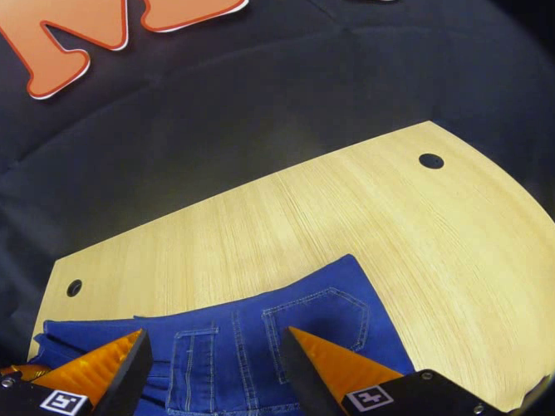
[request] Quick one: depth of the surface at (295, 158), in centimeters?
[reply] Somewhere near 53.9 centimeters.
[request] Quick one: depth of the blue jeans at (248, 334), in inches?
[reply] I'd say 10.9 inches.
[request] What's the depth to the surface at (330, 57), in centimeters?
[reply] Roughly 37.9 centimeters.
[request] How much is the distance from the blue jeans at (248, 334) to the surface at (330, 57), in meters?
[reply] Close to 0.483 meters.
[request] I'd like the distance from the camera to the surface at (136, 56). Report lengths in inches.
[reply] Estimated at 11.0 inches.
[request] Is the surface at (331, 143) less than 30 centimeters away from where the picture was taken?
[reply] No.
